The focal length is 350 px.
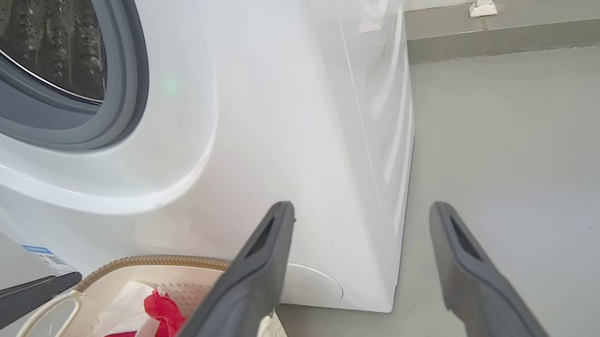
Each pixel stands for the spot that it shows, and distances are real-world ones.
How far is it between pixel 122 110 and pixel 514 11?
93.1cm

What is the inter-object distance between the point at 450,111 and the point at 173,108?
576mm

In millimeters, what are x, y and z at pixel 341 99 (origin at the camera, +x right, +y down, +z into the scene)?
(26, -45, 220)

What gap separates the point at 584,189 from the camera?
45.0 centimetres

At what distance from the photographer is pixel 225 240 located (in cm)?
36.7

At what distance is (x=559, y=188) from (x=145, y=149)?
54.2 centimetres

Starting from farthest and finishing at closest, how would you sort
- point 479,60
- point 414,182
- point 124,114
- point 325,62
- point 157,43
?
point 479,60 → point 414,182 → point 124,114 → point 157,43 → point 325,62

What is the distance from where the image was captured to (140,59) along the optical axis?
0.259m

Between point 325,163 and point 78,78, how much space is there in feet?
1.443

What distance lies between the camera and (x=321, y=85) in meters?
0.204

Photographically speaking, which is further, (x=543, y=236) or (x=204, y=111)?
(x=543, y=236)

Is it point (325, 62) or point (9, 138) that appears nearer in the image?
point (325, 62)

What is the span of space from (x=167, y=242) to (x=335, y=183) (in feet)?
0.787

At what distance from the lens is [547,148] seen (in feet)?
1.732

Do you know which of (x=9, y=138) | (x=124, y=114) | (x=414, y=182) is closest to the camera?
(x=124, y=114)

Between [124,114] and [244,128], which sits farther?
[124,114]

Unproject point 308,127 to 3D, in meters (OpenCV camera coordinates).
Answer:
(0.005, -0.028, 0.230)

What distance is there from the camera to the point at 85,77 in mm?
517

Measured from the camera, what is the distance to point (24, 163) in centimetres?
41.2

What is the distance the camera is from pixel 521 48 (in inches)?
30.54

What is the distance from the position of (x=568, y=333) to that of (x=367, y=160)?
0.301 m

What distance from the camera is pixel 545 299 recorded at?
36.5 cm

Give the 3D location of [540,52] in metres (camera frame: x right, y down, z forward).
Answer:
(0.577, -0.282, 0.747)
